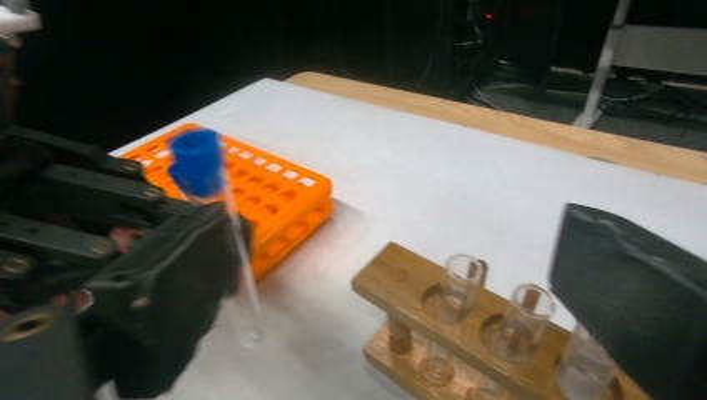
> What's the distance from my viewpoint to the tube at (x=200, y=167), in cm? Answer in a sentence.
The camera sees the tube at (x=200, y=167) at a depth of 11.5 centimeters.
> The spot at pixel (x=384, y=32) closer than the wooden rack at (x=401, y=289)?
no
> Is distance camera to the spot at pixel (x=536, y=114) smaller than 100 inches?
yes
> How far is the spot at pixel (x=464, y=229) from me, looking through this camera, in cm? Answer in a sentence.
The camera is separated from the spot at pixel (x=464, y=229) by 32.1 centimeters.
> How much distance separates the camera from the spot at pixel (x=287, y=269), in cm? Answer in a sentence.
From the lens, the spot at pixel (x=287, y=269) is about 31.1 centimeters away.
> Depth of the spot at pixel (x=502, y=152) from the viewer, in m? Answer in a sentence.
The camera sees the spot at pixel (x=502, y=152) at a depth of 0.404 meters.
